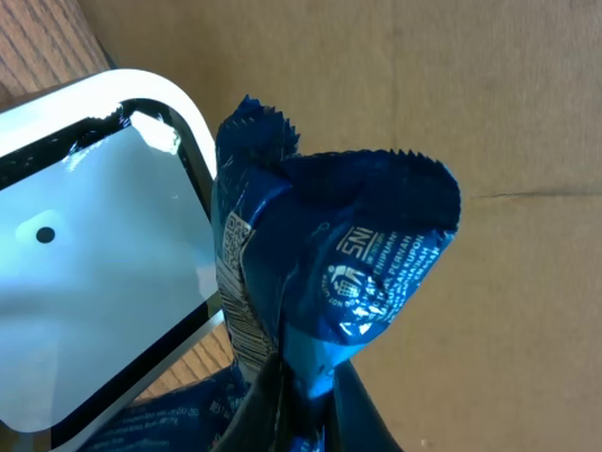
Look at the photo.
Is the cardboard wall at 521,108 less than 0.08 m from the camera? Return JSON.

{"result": false}

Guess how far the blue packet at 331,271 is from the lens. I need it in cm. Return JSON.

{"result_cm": 7.6}

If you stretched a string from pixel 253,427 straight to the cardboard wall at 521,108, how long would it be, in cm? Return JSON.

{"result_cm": 14.1}

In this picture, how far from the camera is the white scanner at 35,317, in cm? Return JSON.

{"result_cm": 10.3}

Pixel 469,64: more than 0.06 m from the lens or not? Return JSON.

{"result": true}

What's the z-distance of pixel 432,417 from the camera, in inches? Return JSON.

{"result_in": 10.7}

